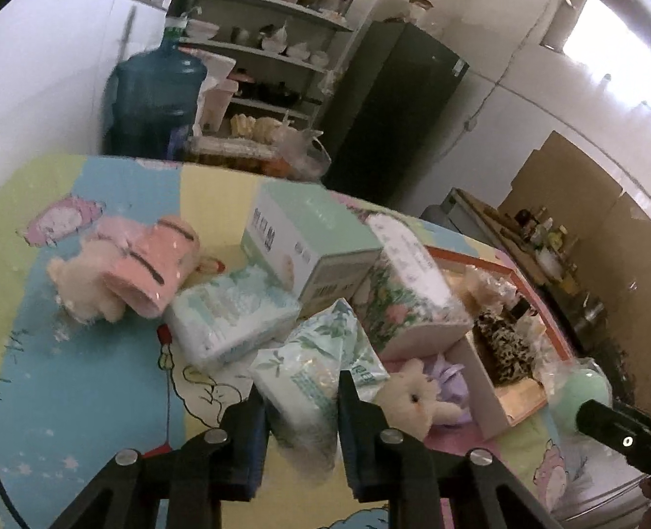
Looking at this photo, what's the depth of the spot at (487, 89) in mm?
Approx. 1589 millimetres

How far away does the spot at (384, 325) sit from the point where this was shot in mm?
Approx. 211 millimetres

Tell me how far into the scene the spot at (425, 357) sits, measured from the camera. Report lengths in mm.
Approx. 245 millimetres

